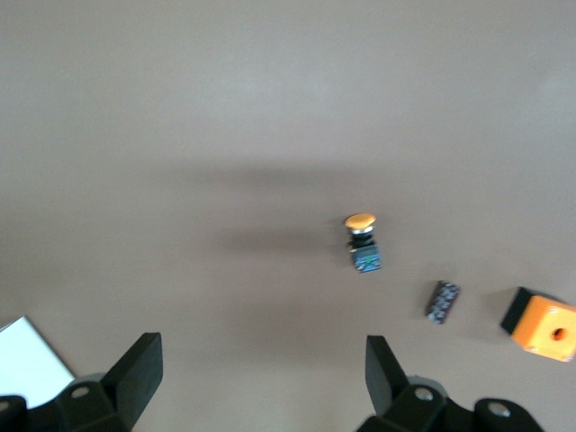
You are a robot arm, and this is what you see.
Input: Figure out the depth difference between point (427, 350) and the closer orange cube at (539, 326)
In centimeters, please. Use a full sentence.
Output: Taking the orange cube at (539, 326) as the reference, point (427, 350) is farther away by 7.7cm.
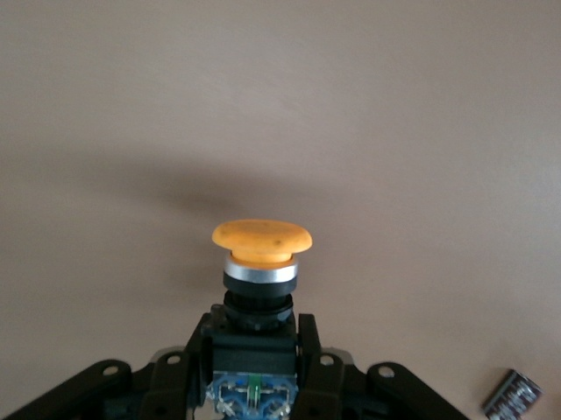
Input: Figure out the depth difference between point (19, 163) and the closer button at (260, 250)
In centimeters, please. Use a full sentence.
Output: Taking the button at (260, 250) as the reference, point (19, 163) is farther away by 14.3cm.
